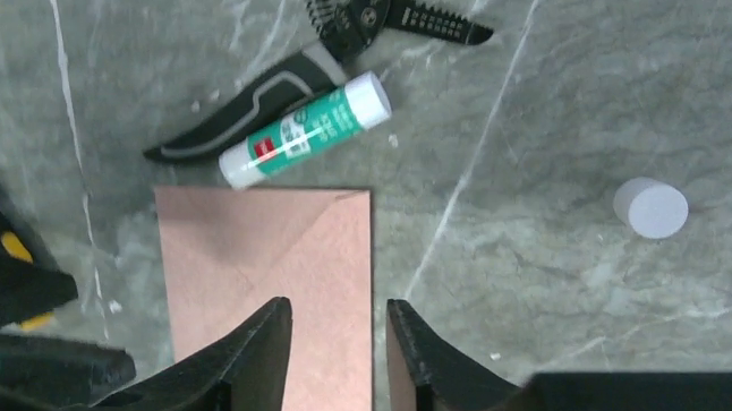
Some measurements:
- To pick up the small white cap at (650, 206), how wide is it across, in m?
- 0.025 meters or so.
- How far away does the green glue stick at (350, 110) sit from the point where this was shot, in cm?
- The depth is 19.2 centimeters.
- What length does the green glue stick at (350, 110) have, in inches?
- It's about 3.1 inches long.
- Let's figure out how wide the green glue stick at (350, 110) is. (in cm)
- 1.9 centimeters
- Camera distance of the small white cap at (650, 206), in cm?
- Its depth is about 17.6 centimeters.
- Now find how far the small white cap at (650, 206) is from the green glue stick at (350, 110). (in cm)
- Just about 11.6 centimeters.
